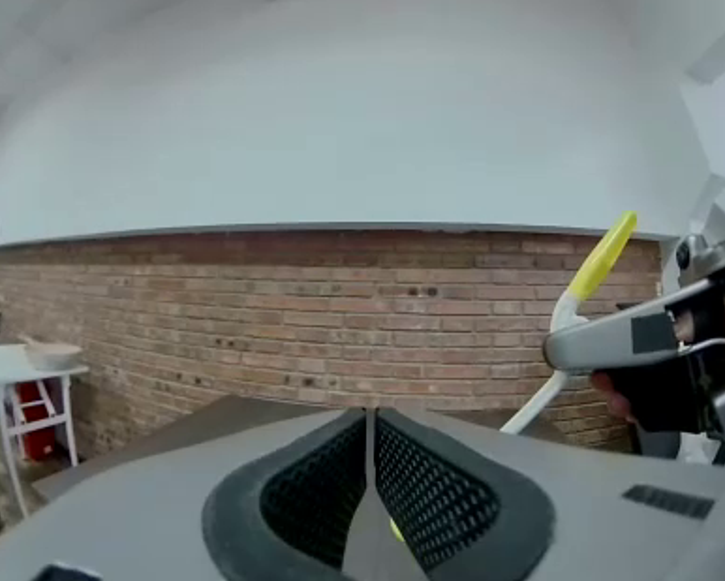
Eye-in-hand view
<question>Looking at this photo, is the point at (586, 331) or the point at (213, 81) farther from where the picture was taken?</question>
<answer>point at (213, 81)</answer>
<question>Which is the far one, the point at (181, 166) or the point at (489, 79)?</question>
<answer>point at (181, 166)</answer>
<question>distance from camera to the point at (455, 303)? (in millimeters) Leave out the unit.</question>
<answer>1006</answer>
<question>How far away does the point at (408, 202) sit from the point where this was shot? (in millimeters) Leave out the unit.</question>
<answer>910</answer>
